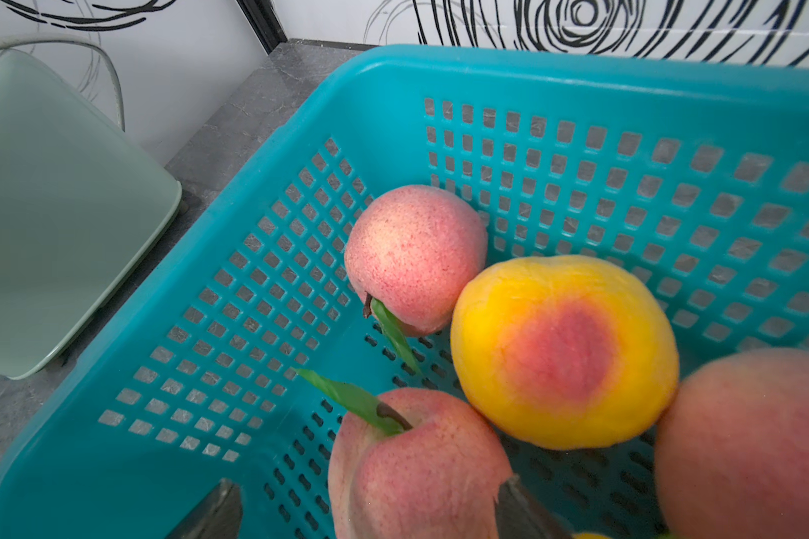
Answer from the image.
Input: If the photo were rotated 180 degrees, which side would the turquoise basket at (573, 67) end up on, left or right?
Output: left
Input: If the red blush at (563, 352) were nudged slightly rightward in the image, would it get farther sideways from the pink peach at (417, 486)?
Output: yes
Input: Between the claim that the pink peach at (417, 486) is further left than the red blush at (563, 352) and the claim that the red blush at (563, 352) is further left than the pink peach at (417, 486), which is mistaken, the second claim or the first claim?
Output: the second claim
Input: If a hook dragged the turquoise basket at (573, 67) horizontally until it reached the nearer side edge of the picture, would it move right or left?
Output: right
